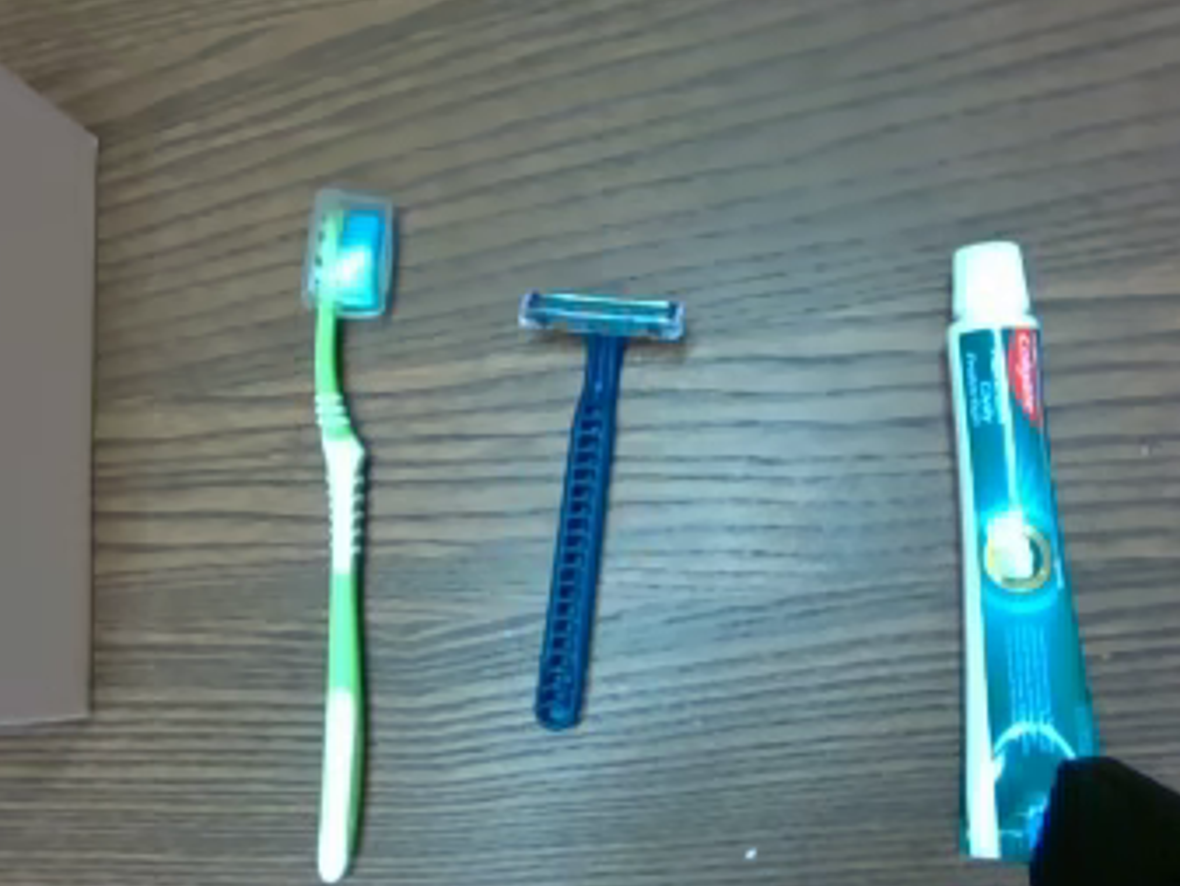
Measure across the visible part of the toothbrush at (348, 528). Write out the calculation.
Physical span ≈ 18.7 cm
Edges: (348, 194), (348, 866)
Apparent span = 866 - 194 = 672 px
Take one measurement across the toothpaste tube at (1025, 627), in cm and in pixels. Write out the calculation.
Physical span ≈ 14.3 cm
Edges: (1017, 246), (1030, 855)
Apparent span = √((1030 - 1017)² + (855 - 246)²) = 609 px
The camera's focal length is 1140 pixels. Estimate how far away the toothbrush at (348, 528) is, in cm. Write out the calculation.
Distance = focal length × physical span / apparent span = 1140 × 18.7 / 672 = 31.7 cm
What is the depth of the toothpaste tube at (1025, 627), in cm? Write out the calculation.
Distance = focal length × physical span / apparent span = 1140 × 14.3 / 609 = 26.8 cm
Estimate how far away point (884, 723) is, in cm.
27.9
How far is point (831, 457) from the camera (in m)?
0.295
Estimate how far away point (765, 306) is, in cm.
30.8
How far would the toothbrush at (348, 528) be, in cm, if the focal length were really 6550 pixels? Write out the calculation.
Distance = focal length × physical span / apparent span = 6550 × 18.7 / 672 = 182.3 cm
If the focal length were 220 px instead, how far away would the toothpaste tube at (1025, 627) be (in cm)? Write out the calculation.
Distance = focal length × physical span / apparent span = 220 × 14.3 / 609 = 5.2 cm
